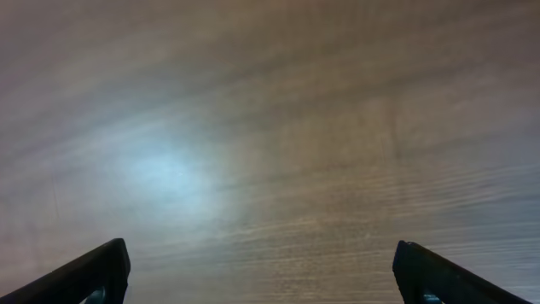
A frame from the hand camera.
depth of the point at (x=184, y=158)
(a) 29cm
(b) 18cm
-> a
Please report the distance between the lens and the point at (x=15, y=119).
(a) 51cm
(b) 36cm
-> b
Camera-to-point at (x=256, y=68) range?
(a) 64cm
(b) 27cm
(c) 41cm
(d) 100cm
-> b
Tell me the distance from the viewpoint to the point at (x=519, y=125).
(a) 32cm
(b) 21cm
-> b
Between the point at (x=256, y=68) and the point at (x=519, y=125), what's the distance?
(a) 22cm
(b) 10cm
-> a
Estimate the distance that separates the point at (x=15, y=119) and the point at (x=426, y=47).
(a) 49cm
(b) 6cm
(c) 25cm
(d) 12cm
-> a
Which is nearer in depth, the point at (x=426, y=47) or the point at (x=198, y=274)?
(a) the point at (x=426, y=47)
(b) the point at (x=198, y=274)
-> a
